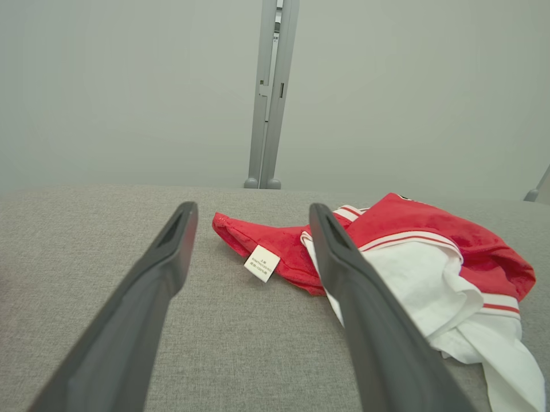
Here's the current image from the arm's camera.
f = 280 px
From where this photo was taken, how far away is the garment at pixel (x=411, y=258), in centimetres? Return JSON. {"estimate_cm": 25.5}
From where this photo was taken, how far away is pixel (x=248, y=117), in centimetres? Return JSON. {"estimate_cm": 71.3}
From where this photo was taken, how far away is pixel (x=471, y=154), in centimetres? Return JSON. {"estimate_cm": 90.3}
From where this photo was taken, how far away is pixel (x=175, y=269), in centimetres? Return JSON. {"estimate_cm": 7.9}
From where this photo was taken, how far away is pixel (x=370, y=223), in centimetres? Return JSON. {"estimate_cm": 30.1}
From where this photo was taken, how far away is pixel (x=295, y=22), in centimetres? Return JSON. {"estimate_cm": 62.4}
